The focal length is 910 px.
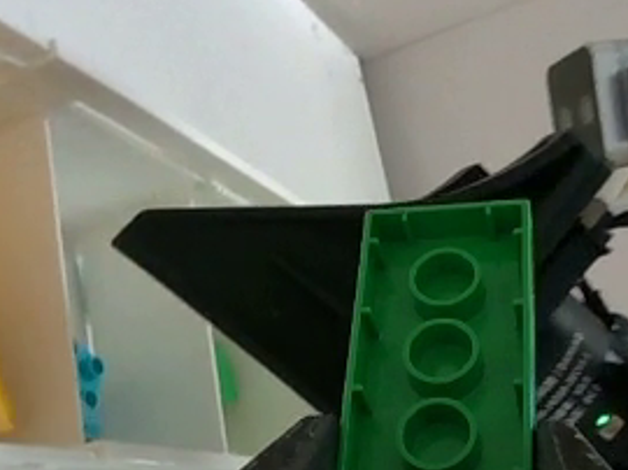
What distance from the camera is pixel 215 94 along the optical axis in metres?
0.65

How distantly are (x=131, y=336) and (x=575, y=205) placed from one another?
0.787 feet

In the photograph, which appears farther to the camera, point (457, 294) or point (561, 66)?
point (561, 66)

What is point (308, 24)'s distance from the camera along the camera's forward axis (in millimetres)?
863

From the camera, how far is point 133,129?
376 millimetres

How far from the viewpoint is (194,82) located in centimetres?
62.4

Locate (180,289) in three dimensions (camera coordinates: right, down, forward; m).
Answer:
(-0.033, 0.014, 0.239)

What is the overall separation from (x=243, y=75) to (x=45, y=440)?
0.43 m

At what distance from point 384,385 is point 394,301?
0.02m

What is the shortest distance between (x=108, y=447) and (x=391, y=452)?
15.8 centimetres

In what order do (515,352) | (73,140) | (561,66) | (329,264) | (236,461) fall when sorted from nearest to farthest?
(515,352)
(329,264)
(561,66)
(236,461)
(73,140)

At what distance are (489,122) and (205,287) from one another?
75.2 cm

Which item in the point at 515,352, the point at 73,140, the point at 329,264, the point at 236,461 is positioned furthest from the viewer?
the point at 73,140

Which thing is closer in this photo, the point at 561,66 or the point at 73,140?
the point at 561,66

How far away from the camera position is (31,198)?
0.34 meters

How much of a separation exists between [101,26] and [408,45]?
51.7 centimetres

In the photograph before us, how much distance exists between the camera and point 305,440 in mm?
130

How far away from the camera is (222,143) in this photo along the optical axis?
24.89 inches

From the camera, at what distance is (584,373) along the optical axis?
0.852 feet

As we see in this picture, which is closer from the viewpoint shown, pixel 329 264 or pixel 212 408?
pixel 329 264

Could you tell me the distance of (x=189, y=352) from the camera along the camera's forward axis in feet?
1.32

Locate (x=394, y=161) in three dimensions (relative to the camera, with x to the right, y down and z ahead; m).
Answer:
(0.087, -0.077, 0.988)

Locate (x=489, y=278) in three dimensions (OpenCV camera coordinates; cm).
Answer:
(3.1, 0.7, 15.9)
